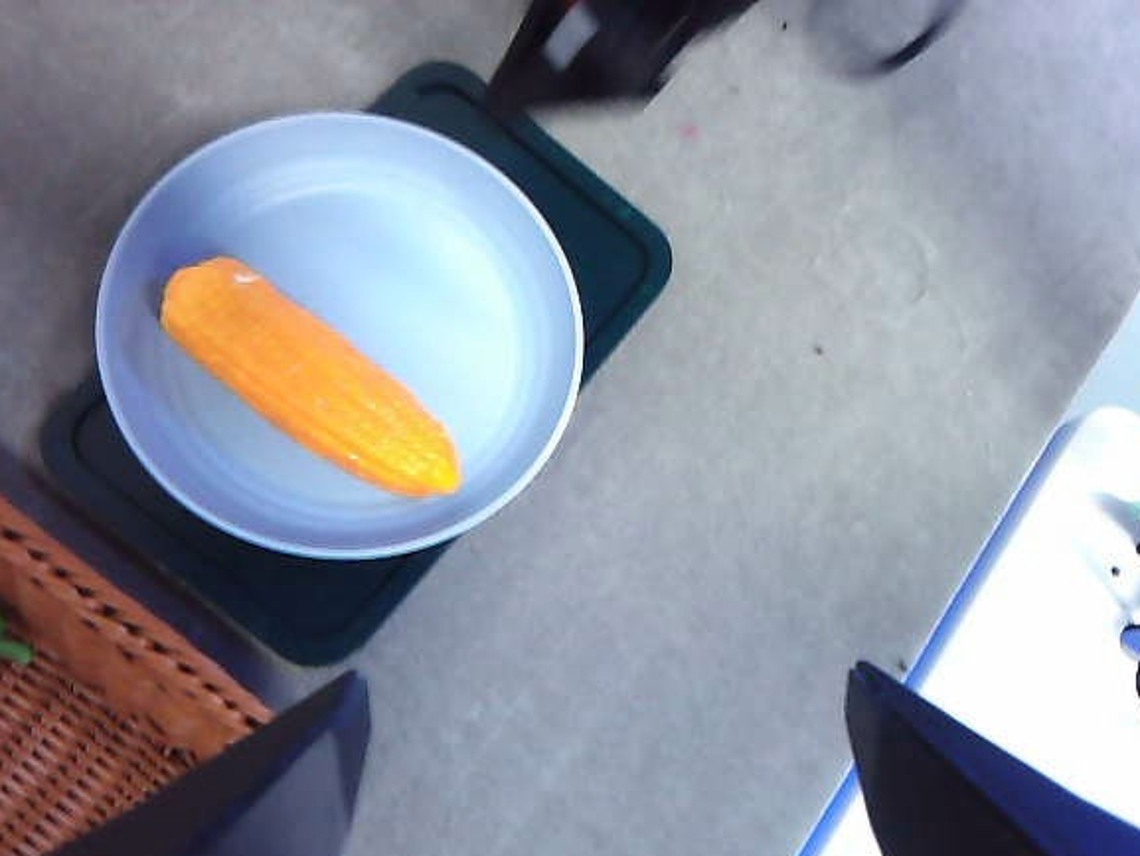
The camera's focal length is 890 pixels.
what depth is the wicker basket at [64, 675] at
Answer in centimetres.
35.8
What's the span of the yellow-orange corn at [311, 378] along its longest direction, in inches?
5.6
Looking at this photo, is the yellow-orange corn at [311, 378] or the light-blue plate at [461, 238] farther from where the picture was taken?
light-blue plate
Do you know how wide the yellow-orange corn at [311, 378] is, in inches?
1.8
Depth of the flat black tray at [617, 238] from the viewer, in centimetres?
45.7
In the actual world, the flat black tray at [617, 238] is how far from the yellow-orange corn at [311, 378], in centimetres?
17.4
